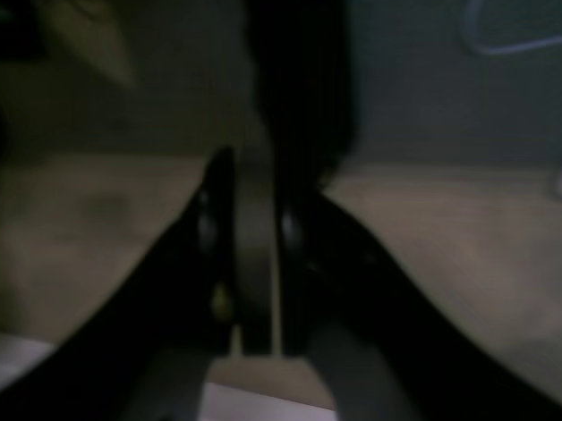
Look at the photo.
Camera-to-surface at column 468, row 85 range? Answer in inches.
4.5
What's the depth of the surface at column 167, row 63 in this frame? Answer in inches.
5.0
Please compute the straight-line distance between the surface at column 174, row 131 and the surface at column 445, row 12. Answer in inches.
3.0
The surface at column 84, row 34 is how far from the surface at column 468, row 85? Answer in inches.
3.8
